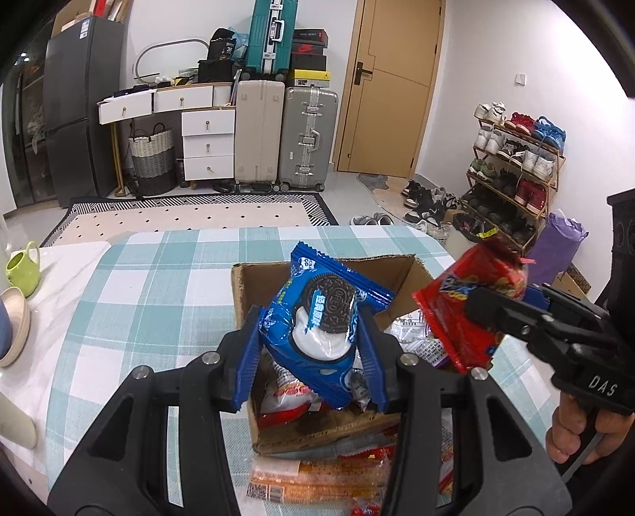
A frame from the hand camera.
Question: Which is closer to where the photo was taken from, pixel (289, 414) or the open cardboard box at (254, 286)?
Answer: pixel (289, 414)

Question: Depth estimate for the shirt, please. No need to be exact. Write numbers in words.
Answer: no shirt visible

Question: Give the pixel coordinates of a blue Oreo packet.
Answer: (318, 330)

